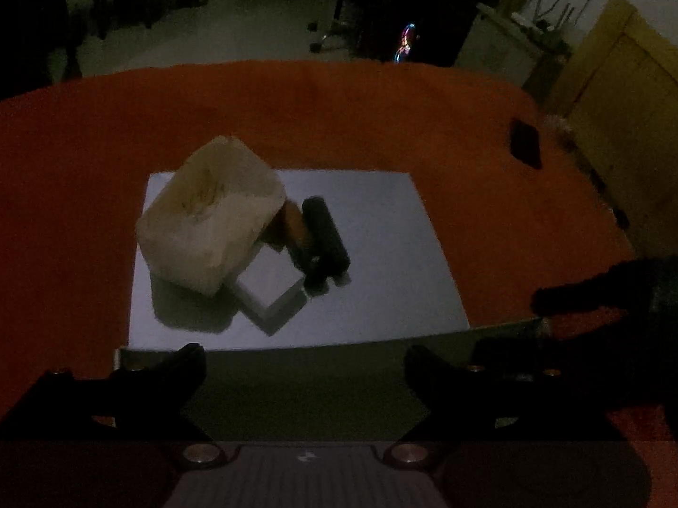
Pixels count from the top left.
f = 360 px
- the pale bag at 205,223 width, estimated: 10.1 cm
- depth of the pale bag at 205,223: 33.0 cm
